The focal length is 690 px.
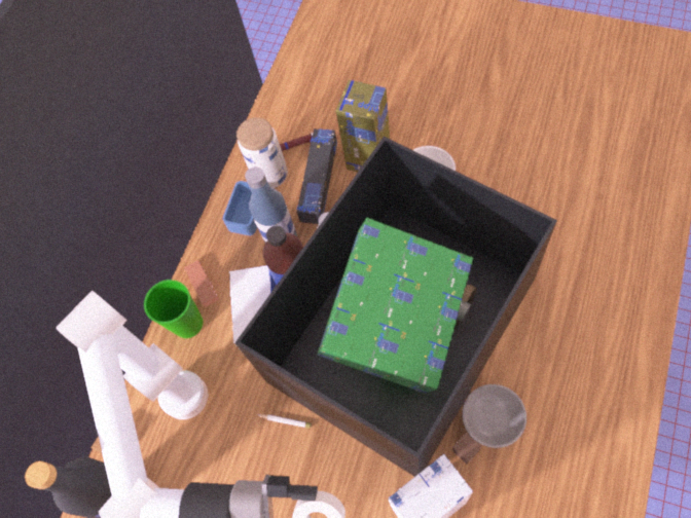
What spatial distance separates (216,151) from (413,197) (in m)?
0.876

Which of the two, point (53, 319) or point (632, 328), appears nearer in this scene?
point (632, 328)

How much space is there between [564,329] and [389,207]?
0.381 meters

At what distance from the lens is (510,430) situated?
1.099 m

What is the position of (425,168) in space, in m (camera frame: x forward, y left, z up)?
(1.098, -0.127, 0.145)

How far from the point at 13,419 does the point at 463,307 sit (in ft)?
2.995

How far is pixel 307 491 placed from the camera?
84.7 centimetres

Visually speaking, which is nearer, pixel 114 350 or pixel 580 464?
pixel 114 350

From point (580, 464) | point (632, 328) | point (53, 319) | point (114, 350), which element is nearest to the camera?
point (114, 350)

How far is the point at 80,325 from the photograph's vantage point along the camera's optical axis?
87.8 centimetres

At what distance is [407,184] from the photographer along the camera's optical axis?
3.872 ft

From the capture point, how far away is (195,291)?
4.091 ft

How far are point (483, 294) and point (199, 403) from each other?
51.4 cm

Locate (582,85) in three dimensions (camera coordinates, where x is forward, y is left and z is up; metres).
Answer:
(1.367, -0.471, 0.345)

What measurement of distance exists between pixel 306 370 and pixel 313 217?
282mm

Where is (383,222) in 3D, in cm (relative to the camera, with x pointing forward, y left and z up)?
(128.1, -7.0, 6.8)

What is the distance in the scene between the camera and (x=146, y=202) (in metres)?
1.637

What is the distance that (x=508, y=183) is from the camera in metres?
1.292

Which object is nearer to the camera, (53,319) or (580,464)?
(580,464)

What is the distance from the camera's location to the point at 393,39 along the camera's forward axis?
1.462 meters

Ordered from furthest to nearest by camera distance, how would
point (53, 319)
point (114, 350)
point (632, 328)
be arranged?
point (53, 319) > point (632, 328) > point (114, 350)

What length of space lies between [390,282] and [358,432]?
0.746ft

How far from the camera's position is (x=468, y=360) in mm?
1157
